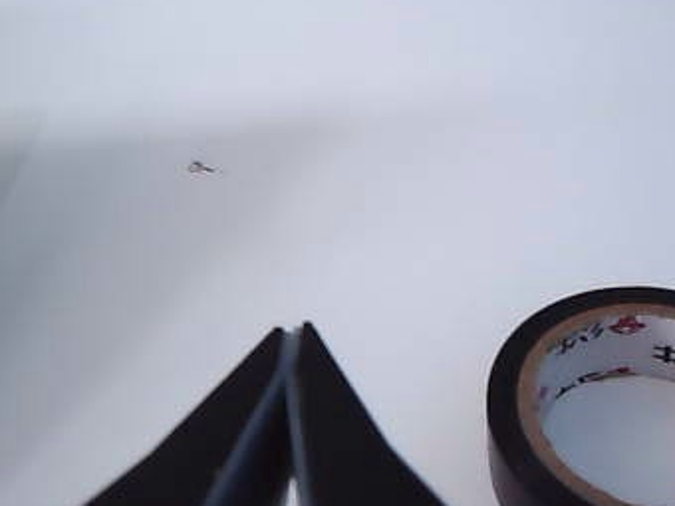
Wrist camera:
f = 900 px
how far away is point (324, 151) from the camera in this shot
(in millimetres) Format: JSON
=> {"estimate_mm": 275}
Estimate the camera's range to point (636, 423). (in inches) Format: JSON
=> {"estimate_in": 7.5}
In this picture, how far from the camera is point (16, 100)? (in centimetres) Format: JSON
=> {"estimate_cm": 31.9}
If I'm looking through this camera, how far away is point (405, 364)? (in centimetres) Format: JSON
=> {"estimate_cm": 21.0}
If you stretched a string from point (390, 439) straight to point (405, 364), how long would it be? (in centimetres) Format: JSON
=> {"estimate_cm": 2.0}
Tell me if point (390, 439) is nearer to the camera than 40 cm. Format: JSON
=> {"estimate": true}
